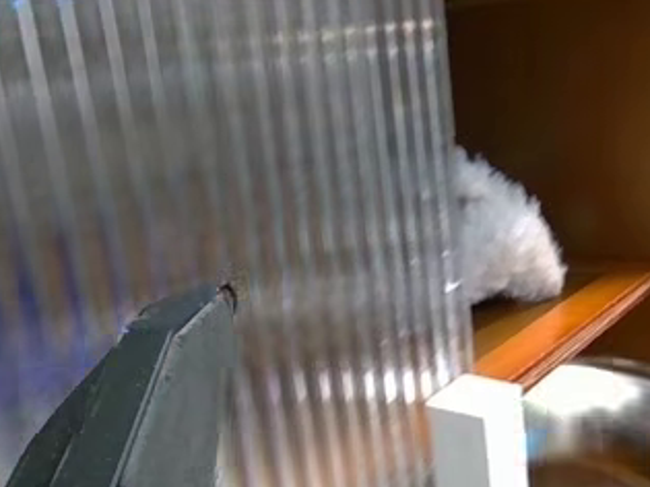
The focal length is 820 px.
(1) The spot at (366, 102) from the spot at (145, 211), distance?
A) 7 inches
B) 3 inches
C) 5 inches
D) 2 inches
Solution: B
(2) At what distance from the camera does the spot at (256, 176) appear?
A) 8 inches
B) 12 inches
Solution: A
(3) Give the depth of the spot at (527, 277) relative to the camera.
A) 7 inches
B) 15 inches
C) 2 inches
D) 3 inches
Solution: B
(4) Along the viewing direction, how far away is the spot at (166, 48)?
A) 8 inches
B) 4 inches
C) 1 inch
D) 2 inches
Solution: A
(5) Estimate depth: the spot at (366, 102).
A) 9 inches
B) 18 inches
C) 13 inches
D) 7 inches
Solution: A
(6) Of the spot at (145, 211) and the spot at (374, 100), which one is farther from the camera?
A) the spot at (145, 211)
B) the spot at (374, 100)
Solution: B
